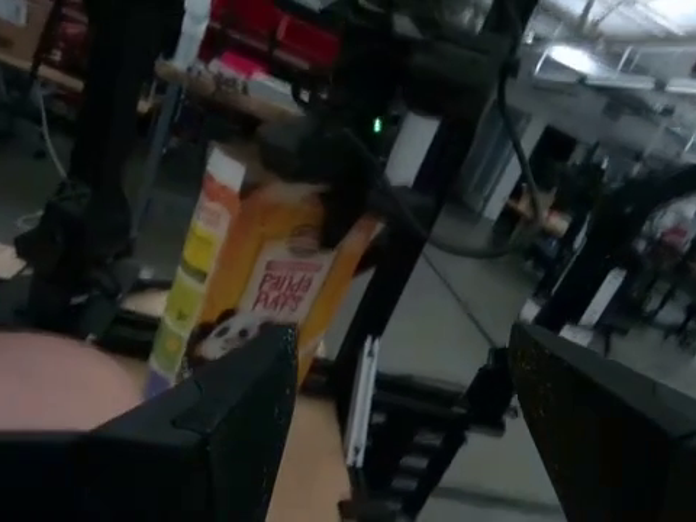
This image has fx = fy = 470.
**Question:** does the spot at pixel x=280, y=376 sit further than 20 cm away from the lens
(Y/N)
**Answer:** N

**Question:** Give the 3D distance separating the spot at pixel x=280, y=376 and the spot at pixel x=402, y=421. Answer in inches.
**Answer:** 24.8 in

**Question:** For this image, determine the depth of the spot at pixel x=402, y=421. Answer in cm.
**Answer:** 67.6 cm

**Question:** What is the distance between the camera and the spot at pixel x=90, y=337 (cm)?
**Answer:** 54.9 cm

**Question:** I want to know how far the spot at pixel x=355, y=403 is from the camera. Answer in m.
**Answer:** 0.590 m

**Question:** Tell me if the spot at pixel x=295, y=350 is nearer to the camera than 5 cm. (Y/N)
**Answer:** N

